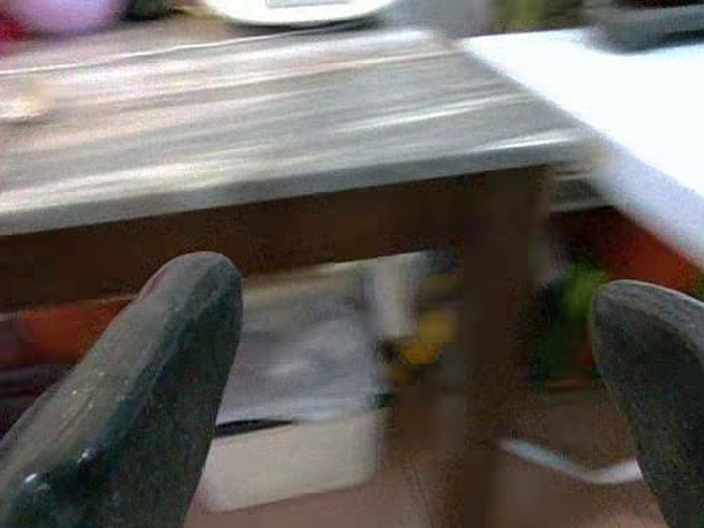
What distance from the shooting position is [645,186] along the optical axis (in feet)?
1.201

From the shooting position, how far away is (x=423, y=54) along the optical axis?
0.574 m

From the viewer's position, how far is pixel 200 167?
0.363 metres

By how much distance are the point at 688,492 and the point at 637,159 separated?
1.159 ft

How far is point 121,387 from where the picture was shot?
64 millimetres

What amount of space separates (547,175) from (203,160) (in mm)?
245

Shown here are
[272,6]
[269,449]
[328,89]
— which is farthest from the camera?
[269,449]

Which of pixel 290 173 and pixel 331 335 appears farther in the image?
pixel 331 335

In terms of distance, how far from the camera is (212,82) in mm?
519

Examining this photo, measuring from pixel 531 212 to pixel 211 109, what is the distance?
0.894ft

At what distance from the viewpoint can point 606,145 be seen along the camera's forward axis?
40.1 cm

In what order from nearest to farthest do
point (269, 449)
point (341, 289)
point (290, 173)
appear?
point (290, 173), point (269, 449), point (341, 289)

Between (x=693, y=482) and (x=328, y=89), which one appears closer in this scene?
(x=693, y=482)

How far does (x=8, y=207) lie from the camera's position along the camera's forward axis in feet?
1.094

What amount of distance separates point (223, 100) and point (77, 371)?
0.443m

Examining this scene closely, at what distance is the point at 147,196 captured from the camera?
0.342m

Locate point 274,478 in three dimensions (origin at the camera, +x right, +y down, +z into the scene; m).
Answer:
(-0.125, 0.351, 0.906)

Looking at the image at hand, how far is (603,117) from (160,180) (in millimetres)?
327

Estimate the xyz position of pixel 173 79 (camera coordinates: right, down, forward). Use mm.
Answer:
(-171, -177, 533)

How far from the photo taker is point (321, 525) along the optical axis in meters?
0.904

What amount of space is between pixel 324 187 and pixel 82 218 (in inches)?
5.87

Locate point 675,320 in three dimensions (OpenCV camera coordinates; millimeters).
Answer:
(46, 8, 76)

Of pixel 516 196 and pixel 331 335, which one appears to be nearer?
pixel 516 196
